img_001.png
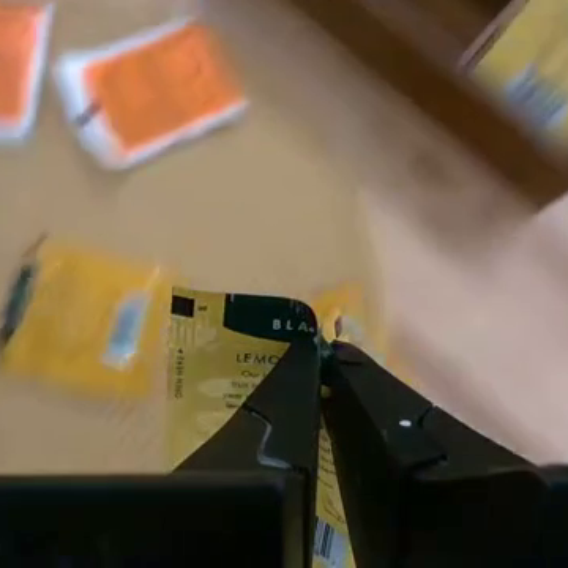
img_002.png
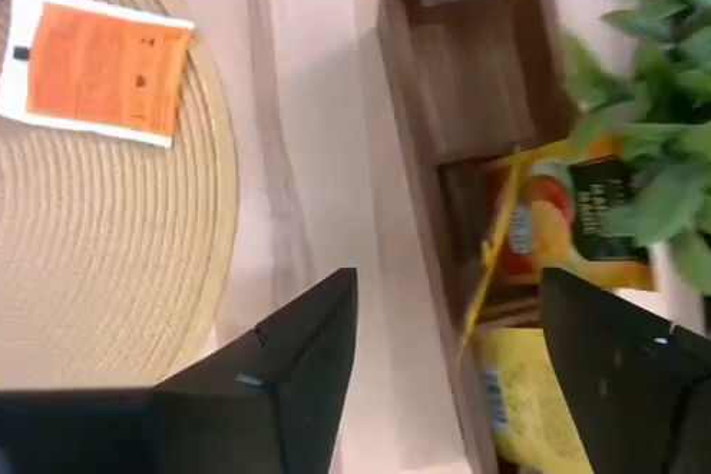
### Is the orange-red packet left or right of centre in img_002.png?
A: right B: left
B

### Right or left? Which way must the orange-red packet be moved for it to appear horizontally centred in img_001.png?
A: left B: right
B

